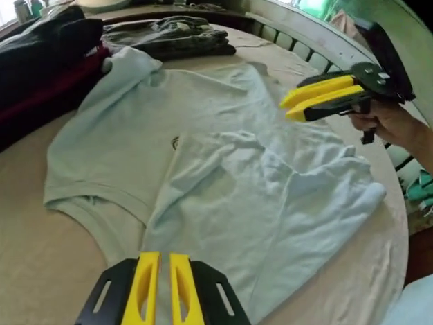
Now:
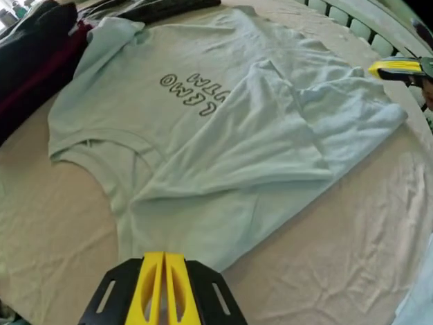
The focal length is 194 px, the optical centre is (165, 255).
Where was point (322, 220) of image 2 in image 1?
[300, 306]
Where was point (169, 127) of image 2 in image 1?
[179, 203]
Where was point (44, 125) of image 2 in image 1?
[40, 158]
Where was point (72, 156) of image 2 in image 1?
[71, 210]
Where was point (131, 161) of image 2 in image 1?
[137, 232]
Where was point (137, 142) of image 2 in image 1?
[145, 212]
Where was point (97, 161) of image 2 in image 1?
[100, 223]
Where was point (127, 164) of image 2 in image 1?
[133, 235]
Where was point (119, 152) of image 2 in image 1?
[124, 219]
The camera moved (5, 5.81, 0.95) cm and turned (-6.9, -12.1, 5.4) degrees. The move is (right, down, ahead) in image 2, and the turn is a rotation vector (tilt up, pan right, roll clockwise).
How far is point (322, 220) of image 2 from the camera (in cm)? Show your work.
In image 1: (300, 306)
Lens distortion: too large to triangulate
Depth by eye ~ 15.8 cm
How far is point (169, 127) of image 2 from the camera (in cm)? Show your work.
In image 1: (179, 203)
Lens distortion: too large to triangulate
Depth by eye ~ 19.7 cm
